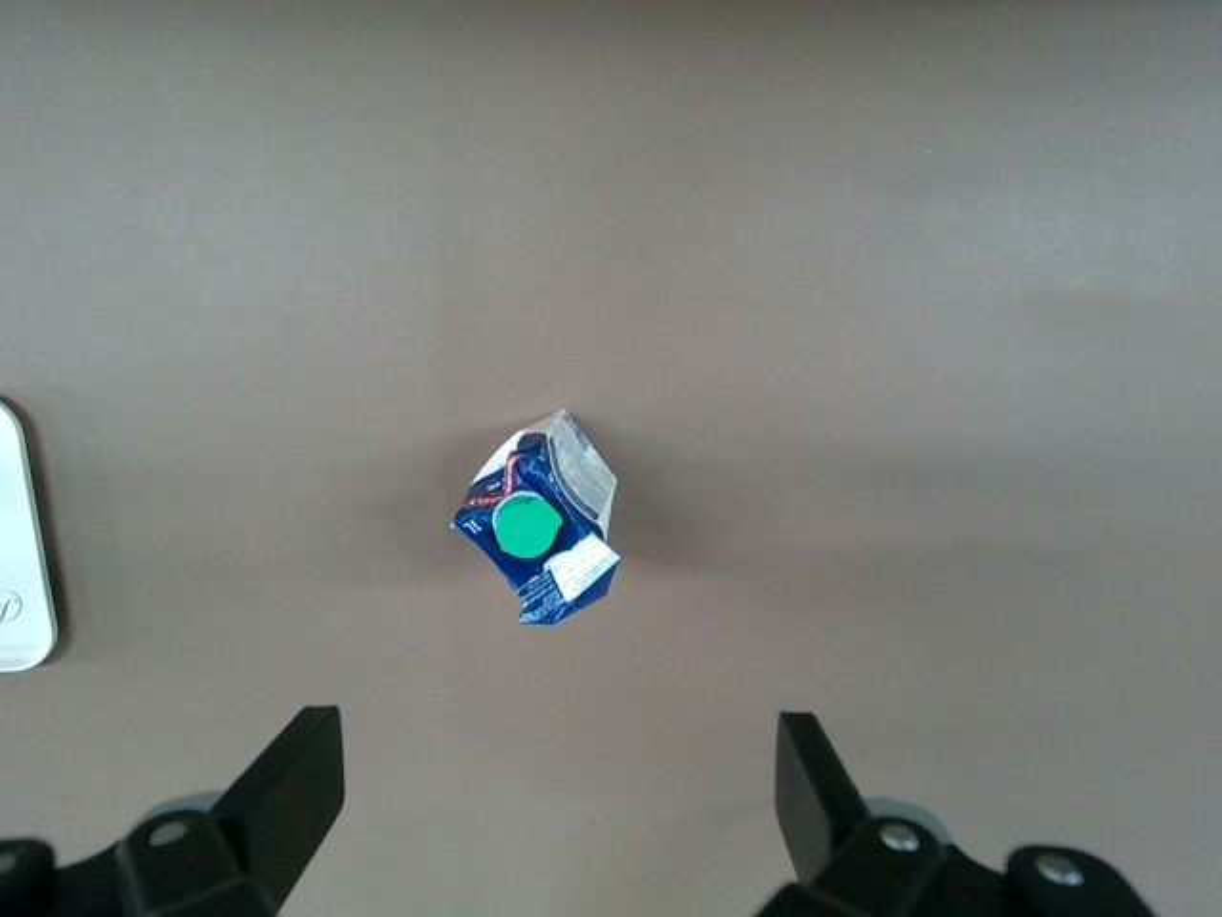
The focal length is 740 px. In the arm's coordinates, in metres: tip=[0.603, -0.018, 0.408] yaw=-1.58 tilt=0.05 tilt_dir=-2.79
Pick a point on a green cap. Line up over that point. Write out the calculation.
Green cap: pixel (527, 520)
Spot straight below the gripper: (586, 470)
Offset right in the picture ~ -0.029 m
Offset up in the picture ~ -0.004 m
Picture right, in the arm's axes = (cos(yaw), sin(yaw)) = (cos(-1.58), sin(-1.58)) = (-0.009, -1.000)
Picture up, in the arm's axes = (-sin(yaw), cos(yaw)) = (1.000, -0.009)
Move = offset right * picture right + offset up * picture up = -0.029 * (-0.009, -1.000) + (-0.004) * (1.000, -0.009) = (-0.004, 0.029) m
Goal = tip + move = (0.603, -0.018) + (-0.004, 0.029) = (0.599, 0.011) m
Length of the move = sqrt((-0.004)**2 + 0.029**2) = 0.029 m
Lined up to begin with (within 0.02 m)? 0.029 >= 0.02, so no
